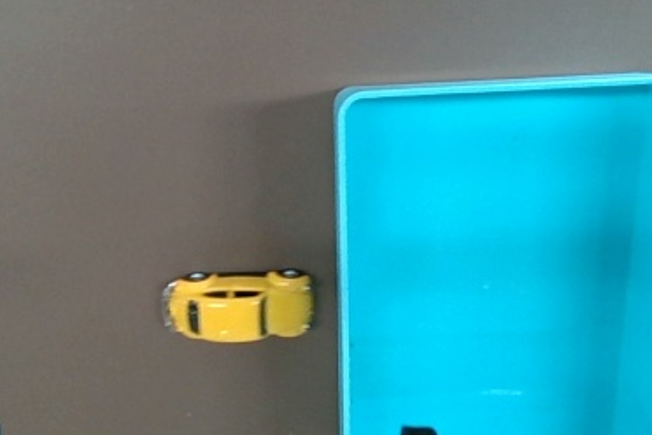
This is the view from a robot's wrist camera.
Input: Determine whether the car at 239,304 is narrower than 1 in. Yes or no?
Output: no
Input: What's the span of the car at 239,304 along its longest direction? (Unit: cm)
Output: I make the car at 239,304 about 10.8 cm.
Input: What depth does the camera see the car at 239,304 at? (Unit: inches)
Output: The camera is 18.7 in from the car at 239,304.
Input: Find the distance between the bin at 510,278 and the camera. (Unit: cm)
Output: 50.9 cm or so.
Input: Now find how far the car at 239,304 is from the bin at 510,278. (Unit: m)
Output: They're about 0.207 m apart.
